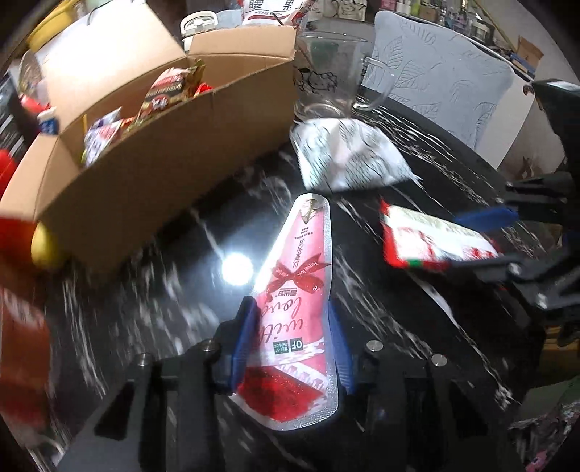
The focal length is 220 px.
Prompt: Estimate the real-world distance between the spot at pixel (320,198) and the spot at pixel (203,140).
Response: 3.9 inches

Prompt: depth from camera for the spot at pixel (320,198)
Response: 6.5 inches

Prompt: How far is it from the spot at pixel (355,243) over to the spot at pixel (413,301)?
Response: 2.2 inches

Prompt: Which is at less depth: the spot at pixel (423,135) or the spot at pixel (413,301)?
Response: The spot at pixel (413,301)

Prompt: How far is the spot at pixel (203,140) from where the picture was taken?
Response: 5.6 inches

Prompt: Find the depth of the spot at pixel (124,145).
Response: 3.8 inches

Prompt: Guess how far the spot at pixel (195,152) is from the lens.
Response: 5.7 inches

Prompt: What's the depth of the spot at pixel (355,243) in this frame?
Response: 5.8 inches

